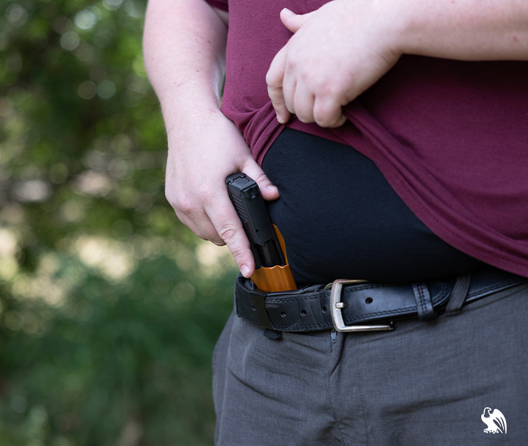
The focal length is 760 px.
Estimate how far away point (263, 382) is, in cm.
78.8
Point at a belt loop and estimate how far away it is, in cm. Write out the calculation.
Pixel: (458, 295)
Edges: (450, 315), (468, 273)
Apparent size = sqrt((468 - 450)^2 + (315 - 273)^2) = 46 px
Physical size ≈ 4.1 cm
Depth = focal length * physical size / apparent size = 760 * 4.1 / 46 = 67.7 cm
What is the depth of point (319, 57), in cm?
65.5
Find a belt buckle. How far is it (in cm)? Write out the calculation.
Pixel: (343, 305)
Edges: (328, 284), (365, 330)
Apparent size = sqrt((365 - 328)^2 + (330 - 284)^2) = 59 px
Physical size ≈ 5.6 cm
Depth = focal length * physical size / apparent size = 760 * 5.6 / 59 = 72.1 cm
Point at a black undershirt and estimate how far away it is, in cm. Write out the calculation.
Pixel: (349, 218)
Edges: (265, 160), (455, 274)
Apparent size = sqrt((455 - 265)^2 + (274 - 160)^2) = 222 px
Physical size ≈ 20.5 cm
Depth = focal length * physical size / apparent size = 760 * 20.5 / 222 = 70.2 cm
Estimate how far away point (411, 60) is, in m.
0.674
